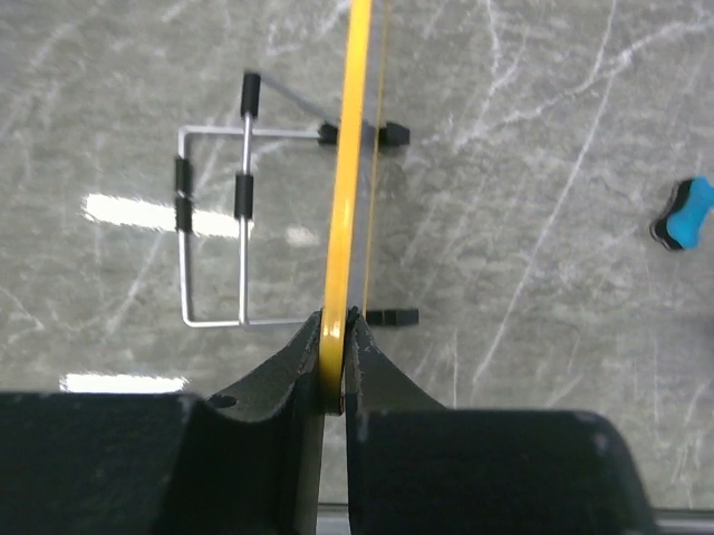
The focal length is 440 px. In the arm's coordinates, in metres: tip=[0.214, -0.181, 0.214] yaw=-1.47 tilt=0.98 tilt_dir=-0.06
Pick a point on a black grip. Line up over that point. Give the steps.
Black grip: at (251, 78)
Where the gripper would land: (289, 311)
Error right in the picture ≈ -0.036 m
Error up in the picture ≈ 0.165 m
Picture right, in the arm's axes = (cos(yaw), sin(yaw)) = (cos(-1.47), sin(-1.47)) = (0.101, -0.995)
Picture up, in the arm's axes = (-sin(yaw), cos(yaw)) = (0.995, 0.101)
Move = error right · picture right + error up · picture up = -0.036 · (0.101, -0.995) + 0.165 · (0.995, 0.101) = (0.161, 0.052) m
Goal = tip + move = (0.214, -0.181) + (0.161, 0.052) = (0.375, -0.129) m
Length of the move = √(0.161² + 0.052²) = 0.169 m
Lined up before moving (within 0.02 m)? 0.169 ≥ 0.02, so no
